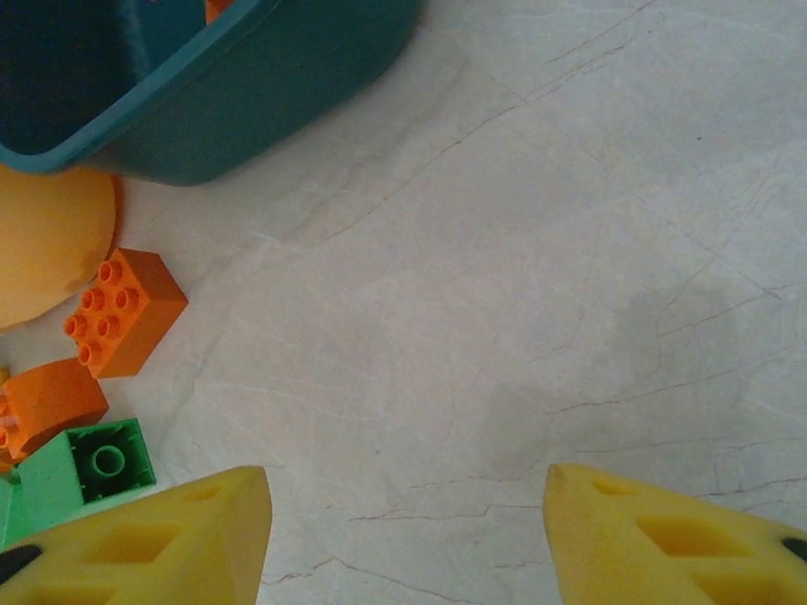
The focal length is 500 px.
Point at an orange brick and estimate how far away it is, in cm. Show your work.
Position in the image: (133, 301)
Edge pixels: (86, 364), (161, 261)
Size in the image = √((161 - 86)² + (364 - 261)²) = 127 px
Physical size ≈ 5.2 cm
Distance from the camera = focal length · physical size / size in the image = 500 · 5.2 / 127 = 20.5 cm
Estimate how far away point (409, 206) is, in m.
0.164
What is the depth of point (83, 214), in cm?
21.3
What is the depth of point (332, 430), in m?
0.174
